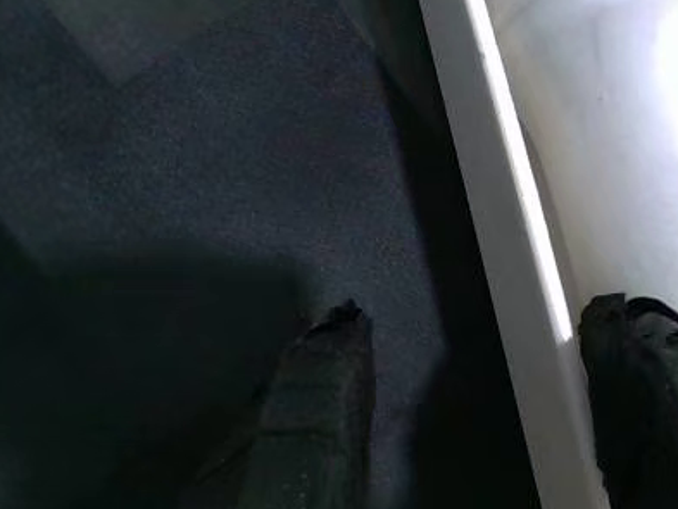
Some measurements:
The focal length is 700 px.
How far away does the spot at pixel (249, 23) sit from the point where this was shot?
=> About 13.9 cm from the camera.
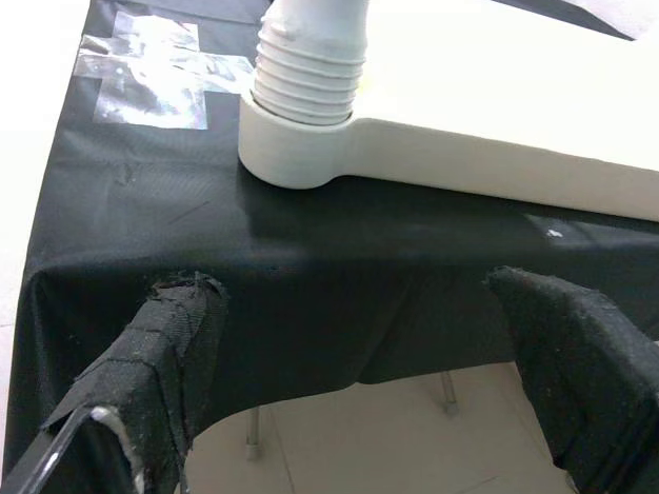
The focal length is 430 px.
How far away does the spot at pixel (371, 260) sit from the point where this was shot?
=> About 20.3 cm from the camera.
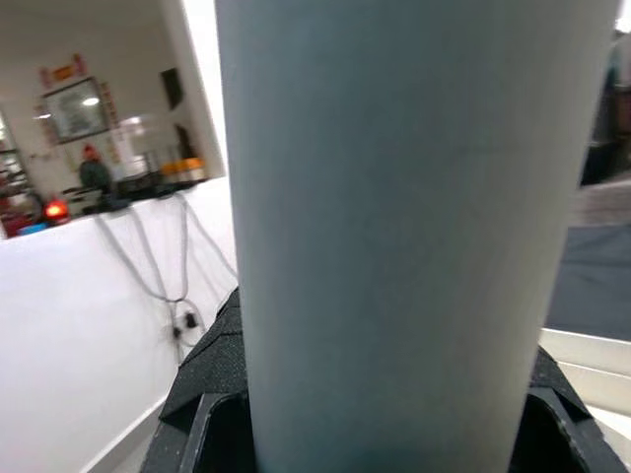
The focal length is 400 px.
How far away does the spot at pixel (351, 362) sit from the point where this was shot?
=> About 5.6 cm from the camera.
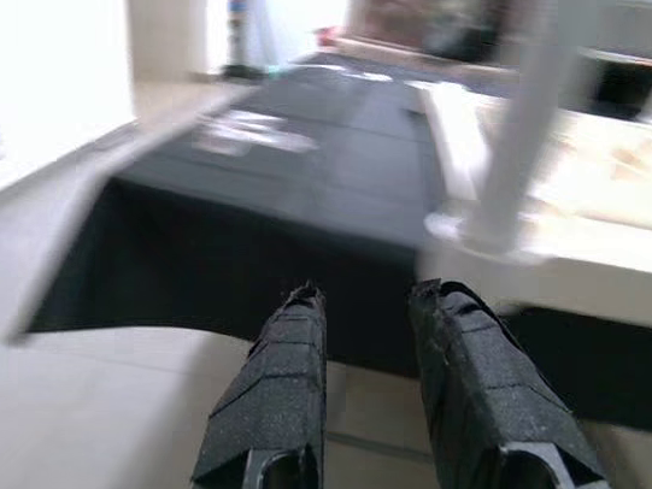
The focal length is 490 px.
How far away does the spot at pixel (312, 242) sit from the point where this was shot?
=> About 32.4 cm from the camera.
